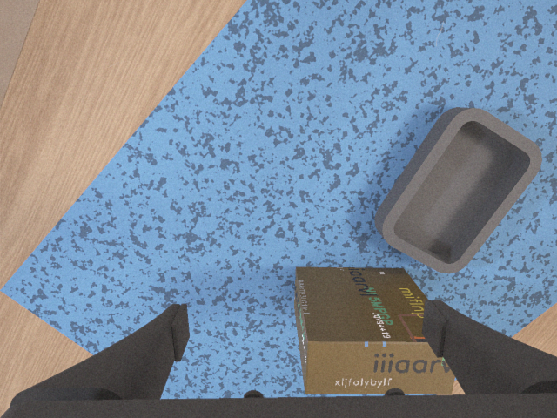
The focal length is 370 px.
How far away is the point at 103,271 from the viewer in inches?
11.12

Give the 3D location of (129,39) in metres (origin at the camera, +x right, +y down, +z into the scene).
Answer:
(-0.095, -0.108, 0.237)

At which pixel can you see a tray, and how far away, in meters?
[457, 188], 0.268 meters

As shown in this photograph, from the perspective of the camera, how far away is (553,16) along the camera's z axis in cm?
23.9

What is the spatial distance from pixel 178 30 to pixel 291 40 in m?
0.07

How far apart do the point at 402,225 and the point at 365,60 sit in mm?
120

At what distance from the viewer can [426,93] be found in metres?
0.25

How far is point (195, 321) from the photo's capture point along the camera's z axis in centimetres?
29.7

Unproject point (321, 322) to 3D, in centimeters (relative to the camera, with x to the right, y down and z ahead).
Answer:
(2.5, 6.6, 21.5)

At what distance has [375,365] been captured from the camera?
20.3 centimetres

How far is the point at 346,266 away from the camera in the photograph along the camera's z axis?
0.941 feet

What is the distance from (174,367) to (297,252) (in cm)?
14.4

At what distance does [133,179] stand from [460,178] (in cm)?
23.3

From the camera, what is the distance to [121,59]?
0.788 feet

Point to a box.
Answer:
(365,333)

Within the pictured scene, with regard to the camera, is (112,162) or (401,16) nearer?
(401,16)

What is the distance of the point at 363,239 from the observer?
28.1cm

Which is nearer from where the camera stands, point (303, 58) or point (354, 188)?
point (303, 58)

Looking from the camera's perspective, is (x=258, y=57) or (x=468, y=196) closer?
(x=258, y=57)
